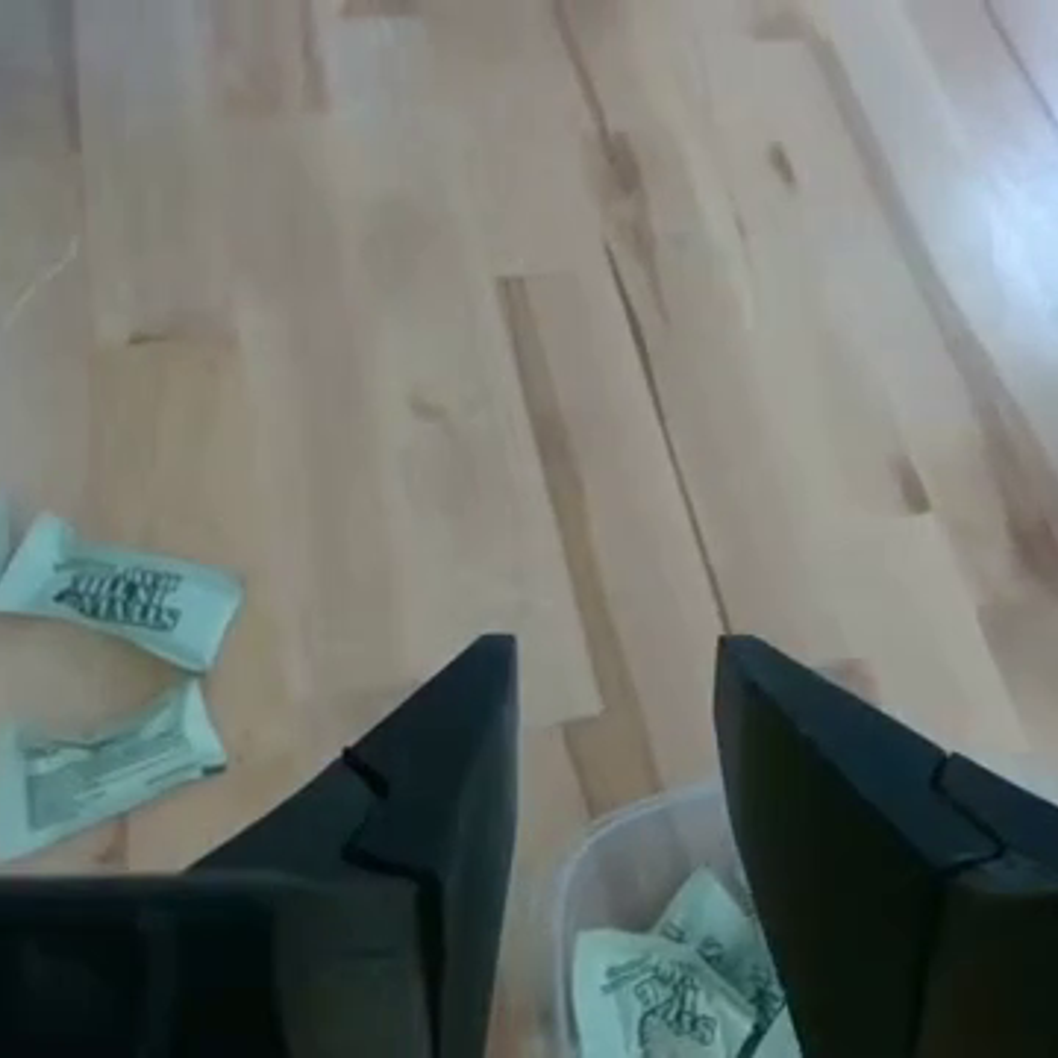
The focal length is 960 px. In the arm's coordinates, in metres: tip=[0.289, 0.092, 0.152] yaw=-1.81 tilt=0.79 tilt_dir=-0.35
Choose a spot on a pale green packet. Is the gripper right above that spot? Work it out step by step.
Pale green packet: at (157, 601)
Where the gripper would land: (516, 842)
Error right in the picture ≈ -0.102 m
Error up in the picture ≈ 0.060 m
Picture right, in the arm's axes = (cos(yaw), sin(yaw)) = (cos(-1.81), sin(-1.81)) = (-0.237, -0.972)
Picture up, in the arm's axes = (-sin(yaw), cos(yaw)) = (0.972, -0.237)
Move = error right × picture right + error up × picture up = -0.102 × (-0.237, -0.972) + 0.060 × (0.972, -0.237) = (0.082, 0.085) m
Target = tip + move = (0.289, 0.092) + (0.082, 0.085) = (0.371, 0.177) m
Distance to move = √(0.082² + 0.085²) = 0.118 m
Lined up (within 0.02 m)? 0.118 ≥ 0.02, so no
